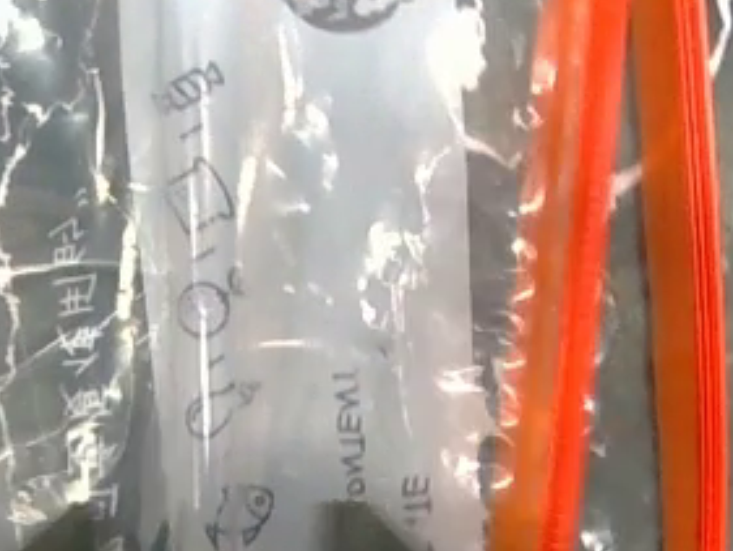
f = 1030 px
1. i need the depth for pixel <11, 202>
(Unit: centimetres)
17.0 centimetres
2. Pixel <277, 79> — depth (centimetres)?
16.4 centimetres
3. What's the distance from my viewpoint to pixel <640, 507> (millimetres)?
159 millimetres
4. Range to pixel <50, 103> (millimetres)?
169 millimetres
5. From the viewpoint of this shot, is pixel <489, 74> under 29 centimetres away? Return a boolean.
true
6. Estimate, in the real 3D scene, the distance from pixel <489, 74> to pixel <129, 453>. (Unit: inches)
3.3 inches
